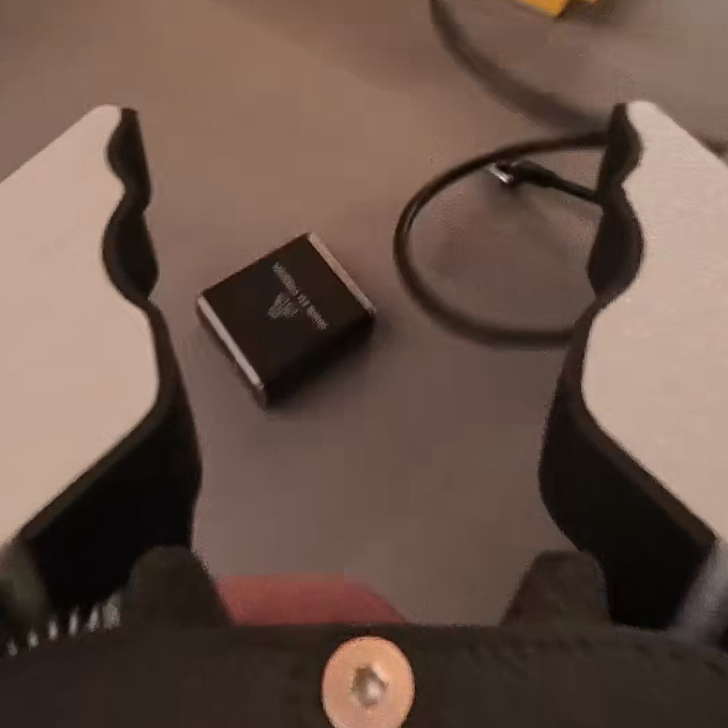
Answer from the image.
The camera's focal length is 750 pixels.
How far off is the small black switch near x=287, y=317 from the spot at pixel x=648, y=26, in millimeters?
My estimate is 321 millimeters.
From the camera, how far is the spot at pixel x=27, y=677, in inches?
I'd estimate 2.2 inches.
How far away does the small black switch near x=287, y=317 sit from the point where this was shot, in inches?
It's about 12.6 inches away.
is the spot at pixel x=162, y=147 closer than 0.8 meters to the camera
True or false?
true
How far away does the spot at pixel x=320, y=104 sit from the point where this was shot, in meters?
Depth: 0.393 meters.
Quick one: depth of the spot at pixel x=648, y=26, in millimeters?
The depth is 449 millimeters.
